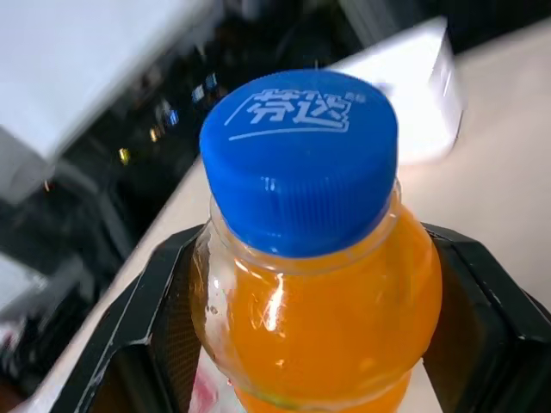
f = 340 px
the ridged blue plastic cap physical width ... 33 mm.
